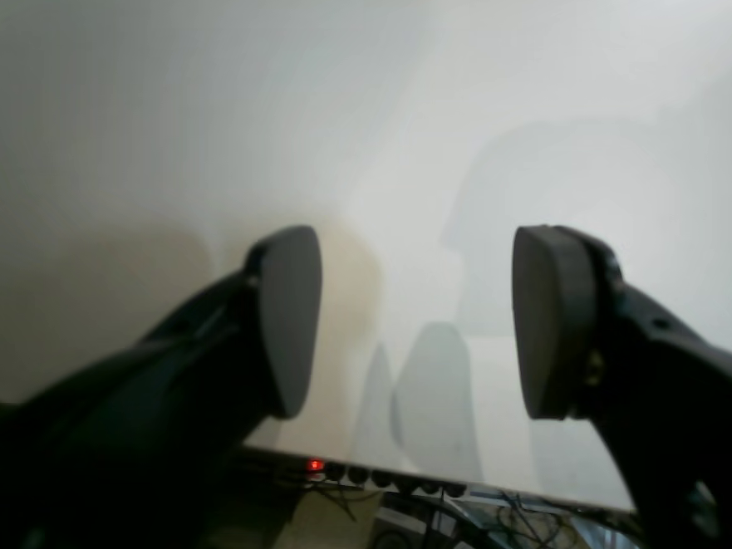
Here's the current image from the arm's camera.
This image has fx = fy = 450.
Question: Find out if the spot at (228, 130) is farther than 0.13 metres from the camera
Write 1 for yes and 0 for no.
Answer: 1

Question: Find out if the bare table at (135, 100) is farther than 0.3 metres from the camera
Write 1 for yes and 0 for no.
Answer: 0

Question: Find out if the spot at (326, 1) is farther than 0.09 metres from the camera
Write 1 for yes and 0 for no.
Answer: 1

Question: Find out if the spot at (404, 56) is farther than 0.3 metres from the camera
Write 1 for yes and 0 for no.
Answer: 0

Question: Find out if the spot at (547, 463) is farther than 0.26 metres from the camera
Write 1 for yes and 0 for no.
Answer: 0

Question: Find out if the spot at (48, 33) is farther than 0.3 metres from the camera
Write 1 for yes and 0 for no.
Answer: 0

